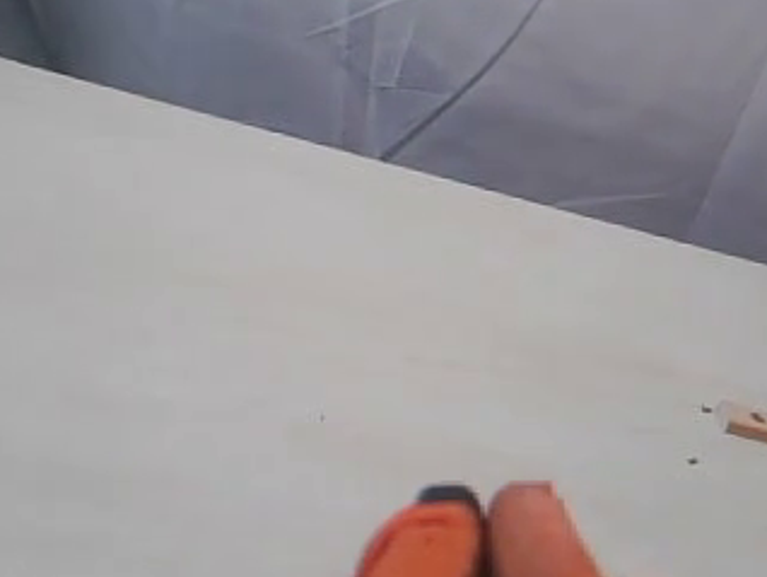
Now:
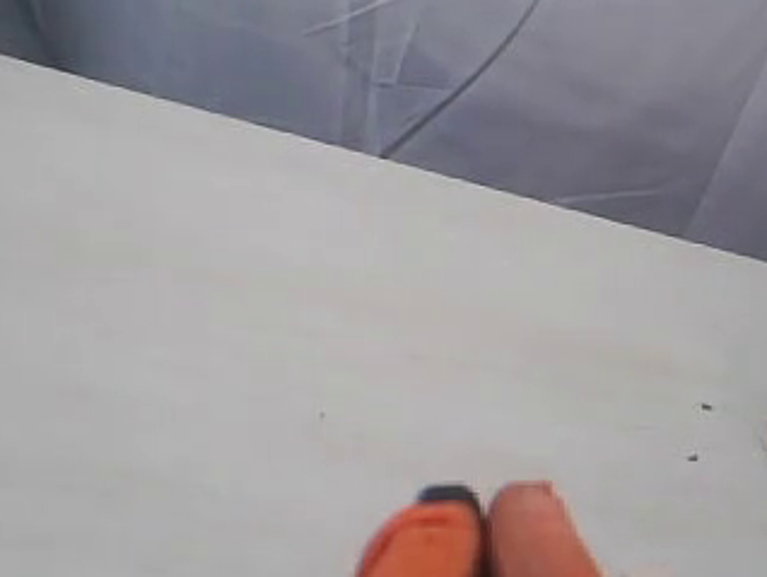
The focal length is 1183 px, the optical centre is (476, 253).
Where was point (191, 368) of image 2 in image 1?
[189, 368]
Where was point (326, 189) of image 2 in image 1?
[325, 191]
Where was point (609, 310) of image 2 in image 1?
[608, 312]
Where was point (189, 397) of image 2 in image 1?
[186, 397]
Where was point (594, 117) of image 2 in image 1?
[594, 120]
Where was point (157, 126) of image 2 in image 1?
[156, 128]
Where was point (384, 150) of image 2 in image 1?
[384, 154]
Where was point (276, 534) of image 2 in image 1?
[273, 535]
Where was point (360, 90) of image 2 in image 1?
[360, 93]
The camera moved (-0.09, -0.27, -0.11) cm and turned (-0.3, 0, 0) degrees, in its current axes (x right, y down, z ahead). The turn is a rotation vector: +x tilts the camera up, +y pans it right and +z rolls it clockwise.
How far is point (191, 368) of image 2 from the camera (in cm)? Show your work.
Same point in image 1: (189, 368)
Lens distortion: small
Without the rotation = (189, 368) rotated by (0.3, 0, 0) degrees = (189, 362)
Shift in y = 362 - 368 = -6 px, too small to triangulate
Depth ≈ 46.8 cm
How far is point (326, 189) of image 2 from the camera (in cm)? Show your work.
Same point in image 1: (325, 191)
Lens distortion: small
Without the rotation = (325, 191) rotated by (0.3, 0, 0) degrees = (325, 185)
Shift in y = 185 - 189 = -4 px, too small to triangulate
Depth ≈ 64.8 cm
